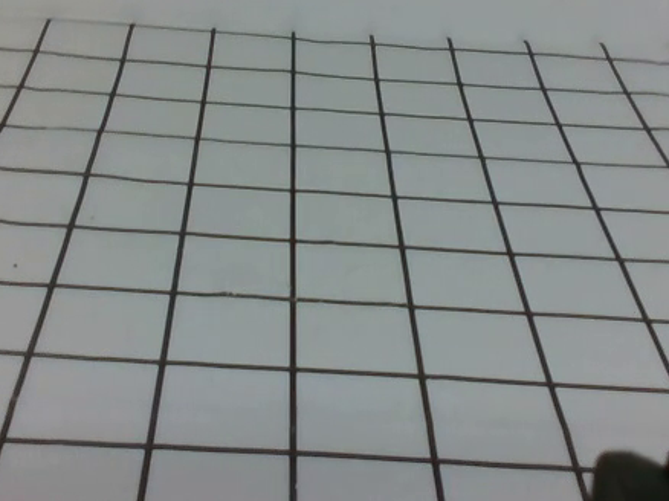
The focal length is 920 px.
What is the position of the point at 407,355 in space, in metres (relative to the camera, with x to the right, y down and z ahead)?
(0.030, 0.044, 0.388)

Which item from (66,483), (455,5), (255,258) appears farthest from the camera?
(455,5)

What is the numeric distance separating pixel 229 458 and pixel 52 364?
0.268 feet

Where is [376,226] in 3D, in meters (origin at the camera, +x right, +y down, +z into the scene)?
(0.021, -0.012, 0.457)

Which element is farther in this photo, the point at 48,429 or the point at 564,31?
the point at 564,31

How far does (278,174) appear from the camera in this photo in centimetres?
48.1

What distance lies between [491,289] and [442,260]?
0.027 m

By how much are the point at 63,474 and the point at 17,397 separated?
4.0cm

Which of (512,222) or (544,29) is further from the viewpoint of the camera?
(544,29)

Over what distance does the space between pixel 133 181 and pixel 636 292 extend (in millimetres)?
249

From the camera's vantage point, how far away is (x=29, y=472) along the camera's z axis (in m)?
0.317

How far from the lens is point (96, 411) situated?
13.43 inches

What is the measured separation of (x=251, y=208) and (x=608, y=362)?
17.9cm

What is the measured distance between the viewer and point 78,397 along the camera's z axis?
34.5cm

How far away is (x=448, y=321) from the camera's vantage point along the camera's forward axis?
409 millimetres

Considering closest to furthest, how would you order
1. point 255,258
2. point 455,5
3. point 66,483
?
point 66,483
point 255,258
point 455,5

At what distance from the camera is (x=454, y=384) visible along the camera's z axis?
378 mm

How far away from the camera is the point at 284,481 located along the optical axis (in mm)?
330

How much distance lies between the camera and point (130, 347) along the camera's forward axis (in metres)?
0.369

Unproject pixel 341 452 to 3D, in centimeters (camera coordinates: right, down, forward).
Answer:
(0.3, 7.5, 34.1)

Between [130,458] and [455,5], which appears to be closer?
[130,458]

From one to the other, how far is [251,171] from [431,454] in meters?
0.192

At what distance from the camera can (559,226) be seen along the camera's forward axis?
480 millimetres
